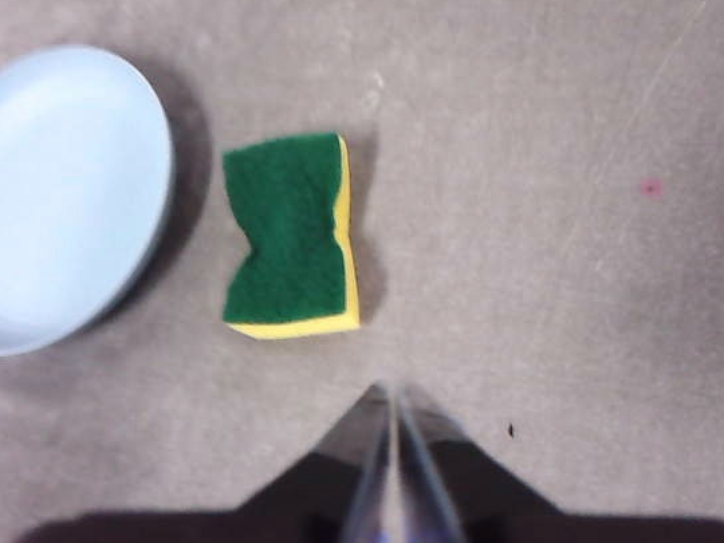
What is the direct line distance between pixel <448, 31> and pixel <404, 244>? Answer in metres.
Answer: Around 0.13 m
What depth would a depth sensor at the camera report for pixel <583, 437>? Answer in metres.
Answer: Around 0.27 m
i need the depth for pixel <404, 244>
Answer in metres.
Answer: Around 0.32 m
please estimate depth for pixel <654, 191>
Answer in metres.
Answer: Around 0.28 m
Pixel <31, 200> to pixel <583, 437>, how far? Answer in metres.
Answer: Around 0.37 m
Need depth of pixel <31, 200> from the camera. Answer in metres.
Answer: Around 0.41 m
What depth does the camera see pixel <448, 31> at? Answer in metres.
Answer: Around 0.34 m
